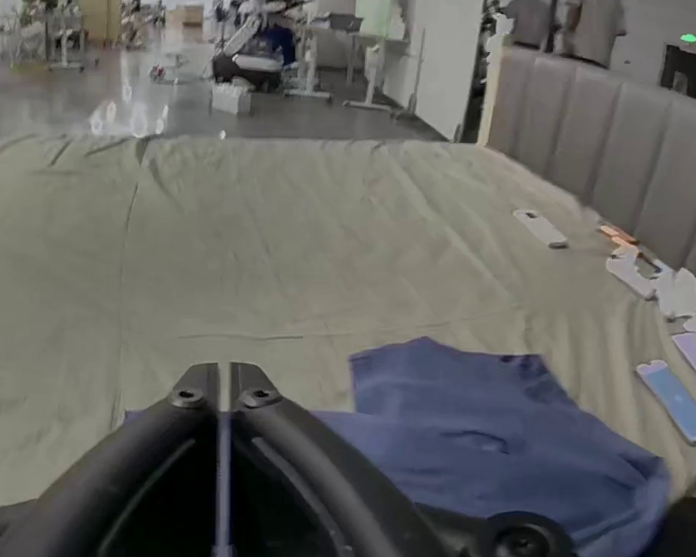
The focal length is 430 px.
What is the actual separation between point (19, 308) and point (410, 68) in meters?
3.953

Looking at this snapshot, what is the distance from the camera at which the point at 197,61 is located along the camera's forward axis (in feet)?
16.127

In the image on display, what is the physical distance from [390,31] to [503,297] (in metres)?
3.684

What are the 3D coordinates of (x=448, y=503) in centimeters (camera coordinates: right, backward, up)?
(9.8, -35.2, -19.8)

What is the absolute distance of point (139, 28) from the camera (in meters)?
5.458

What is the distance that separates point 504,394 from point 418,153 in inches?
34.82

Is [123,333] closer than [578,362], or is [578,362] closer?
[123,333]

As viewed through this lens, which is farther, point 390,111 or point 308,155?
point 390,111

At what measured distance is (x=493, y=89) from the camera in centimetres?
130.0

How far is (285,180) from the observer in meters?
0.880

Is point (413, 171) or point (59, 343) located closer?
point (59, 343)

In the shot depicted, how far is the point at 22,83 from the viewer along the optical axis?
3210 millimetres

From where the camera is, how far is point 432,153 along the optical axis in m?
1.231

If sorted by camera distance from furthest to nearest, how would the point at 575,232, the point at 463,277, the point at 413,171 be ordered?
the point at 413,171
the point at 575,232
the point at 463,277

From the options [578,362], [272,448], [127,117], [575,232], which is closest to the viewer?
[272,448]

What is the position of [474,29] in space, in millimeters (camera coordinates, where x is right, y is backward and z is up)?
(978, -2587, 1617)

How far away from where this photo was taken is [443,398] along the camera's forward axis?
45.9 cm

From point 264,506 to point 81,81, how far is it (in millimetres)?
4896

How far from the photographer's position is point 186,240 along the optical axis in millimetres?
610

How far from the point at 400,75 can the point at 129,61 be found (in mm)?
3580

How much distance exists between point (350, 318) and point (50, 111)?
11.127 feet

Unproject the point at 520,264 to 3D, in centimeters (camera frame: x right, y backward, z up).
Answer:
(30.8, -74.6, 1.2)

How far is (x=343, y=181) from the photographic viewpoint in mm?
927
